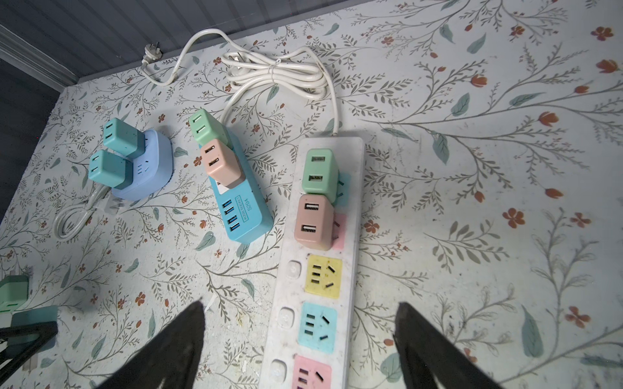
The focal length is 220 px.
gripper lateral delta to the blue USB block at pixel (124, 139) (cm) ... left by 25.5
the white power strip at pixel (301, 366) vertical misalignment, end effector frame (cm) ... down by 13.3
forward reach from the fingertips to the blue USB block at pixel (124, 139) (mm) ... 259
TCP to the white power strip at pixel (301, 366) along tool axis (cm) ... 4.6
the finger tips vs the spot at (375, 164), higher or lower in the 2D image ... lower
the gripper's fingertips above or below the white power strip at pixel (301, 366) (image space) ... above
